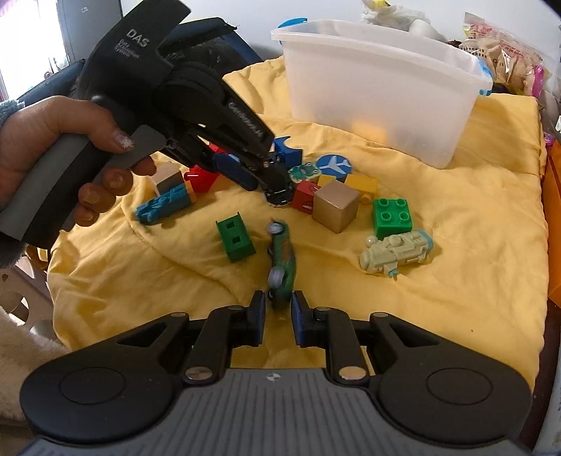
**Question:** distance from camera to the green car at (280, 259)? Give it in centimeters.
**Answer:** 15.3 cm

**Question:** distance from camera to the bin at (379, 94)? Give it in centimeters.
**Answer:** 25.3 cm

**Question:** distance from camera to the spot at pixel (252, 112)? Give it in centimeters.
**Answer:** 15.9 cm

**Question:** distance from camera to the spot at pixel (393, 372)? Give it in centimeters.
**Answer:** 5.3 cm

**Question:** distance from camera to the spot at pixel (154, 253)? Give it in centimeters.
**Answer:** 20.7 cm

